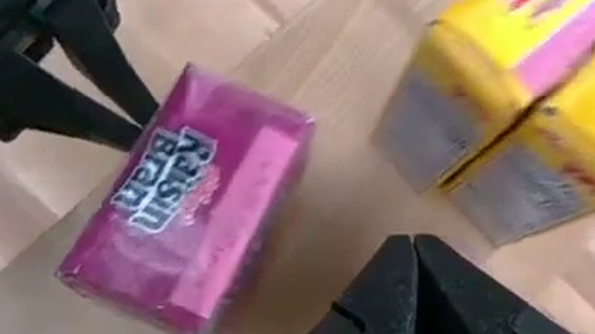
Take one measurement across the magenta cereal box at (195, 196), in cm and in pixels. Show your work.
Real size ≈ 6.8 cm
Edge pixels: (127, 312), (258, 93)
Size in the image = sqrt((258 - 127)^2 + (312 - 93)^2) = 255 px
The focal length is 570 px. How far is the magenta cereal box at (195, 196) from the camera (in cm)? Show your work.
Depth = focal length * real size / size in the image = 570 * 6.8 / 255 = 15.2 cm
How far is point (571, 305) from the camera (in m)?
0.437
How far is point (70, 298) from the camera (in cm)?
25.2
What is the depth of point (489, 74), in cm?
17.1
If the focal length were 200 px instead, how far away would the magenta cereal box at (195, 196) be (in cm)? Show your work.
Depth = focal length * real size / size in the image = 200 * 6.8 / 255 = 5.3 cm
